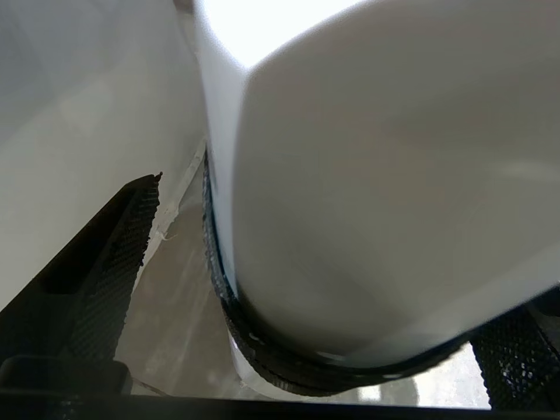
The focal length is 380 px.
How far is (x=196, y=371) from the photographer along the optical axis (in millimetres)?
197

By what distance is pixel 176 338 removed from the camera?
203 millimetres

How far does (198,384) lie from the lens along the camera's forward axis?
0.194 m

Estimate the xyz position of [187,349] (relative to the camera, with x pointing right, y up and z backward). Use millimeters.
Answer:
(-51, -76, -201)

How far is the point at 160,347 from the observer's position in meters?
0.200

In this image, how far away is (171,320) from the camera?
207mm

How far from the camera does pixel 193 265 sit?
8.70 inches

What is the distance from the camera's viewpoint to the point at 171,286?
215 millimetres

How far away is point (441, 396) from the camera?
0.680 feet

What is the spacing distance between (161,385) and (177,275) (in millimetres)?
59

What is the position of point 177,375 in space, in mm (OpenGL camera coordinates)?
(-55, -89, -195)
